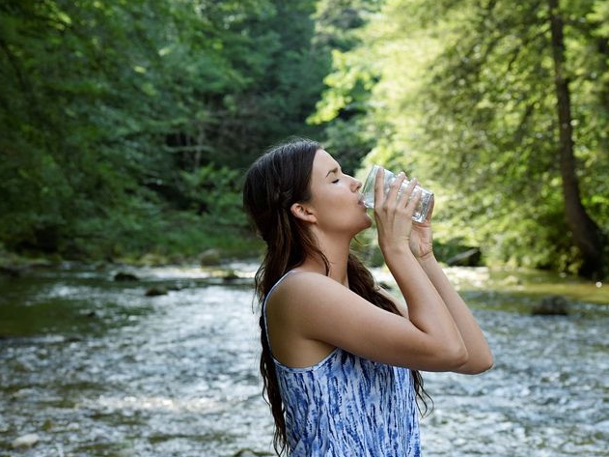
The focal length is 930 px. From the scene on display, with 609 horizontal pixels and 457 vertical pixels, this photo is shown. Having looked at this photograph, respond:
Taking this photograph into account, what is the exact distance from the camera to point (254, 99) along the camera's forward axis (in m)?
37.9

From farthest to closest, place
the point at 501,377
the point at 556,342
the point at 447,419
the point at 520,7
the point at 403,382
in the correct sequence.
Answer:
the point at 520,7, the point at 556,342, the point at 501,377, the point at 447,419, the point at 403,382

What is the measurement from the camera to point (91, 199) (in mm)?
12240

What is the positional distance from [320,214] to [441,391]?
208 inches

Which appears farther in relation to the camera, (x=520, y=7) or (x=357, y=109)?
(x=357, y=109)

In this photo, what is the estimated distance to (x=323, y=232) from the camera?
7.64ft

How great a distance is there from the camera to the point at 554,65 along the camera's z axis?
56.2 feet

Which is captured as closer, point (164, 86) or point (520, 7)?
point (164, 86)

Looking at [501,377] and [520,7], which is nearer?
[501,377]

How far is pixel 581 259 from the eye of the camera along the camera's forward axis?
17849 mm

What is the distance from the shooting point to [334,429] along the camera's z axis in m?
2.22

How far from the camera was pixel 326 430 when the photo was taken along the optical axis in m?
2.22

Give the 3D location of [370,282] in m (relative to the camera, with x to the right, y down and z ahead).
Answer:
(0.18, 0.15, 2.55)

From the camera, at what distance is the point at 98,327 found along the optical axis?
444 inches

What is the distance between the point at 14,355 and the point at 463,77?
36.6ft

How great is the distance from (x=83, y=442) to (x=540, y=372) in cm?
420

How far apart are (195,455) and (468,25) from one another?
1361 cm

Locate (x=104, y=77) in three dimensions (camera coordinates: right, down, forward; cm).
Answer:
(-243, -183, 1133)

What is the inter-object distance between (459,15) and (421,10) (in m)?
0.75

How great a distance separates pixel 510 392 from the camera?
7289mm

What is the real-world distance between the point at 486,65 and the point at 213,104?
2168 cm

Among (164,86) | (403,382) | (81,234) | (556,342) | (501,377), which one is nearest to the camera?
(403,382)

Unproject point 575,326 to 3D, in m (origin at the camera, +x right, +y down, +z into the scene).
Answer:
(3.16, 1.14, 10.93)
